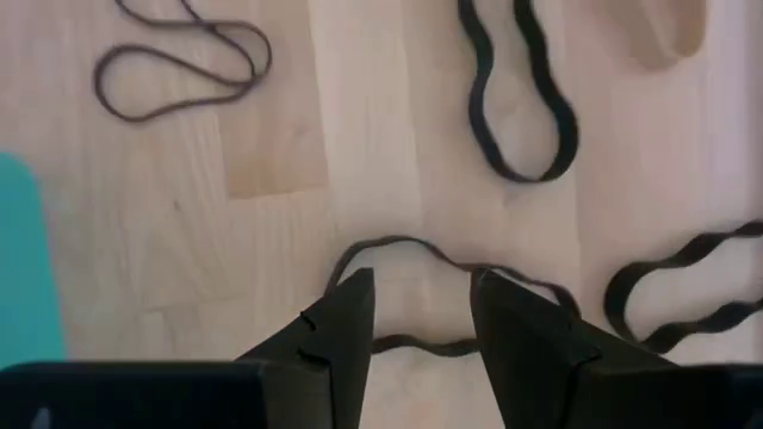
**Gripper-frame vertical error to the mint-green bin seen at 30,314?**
down 4.0 centimetres

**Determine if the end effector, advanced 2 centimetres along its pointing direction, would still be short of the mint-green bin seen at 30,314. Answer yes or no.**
yes

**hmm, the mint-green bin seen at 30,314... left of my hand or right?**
left

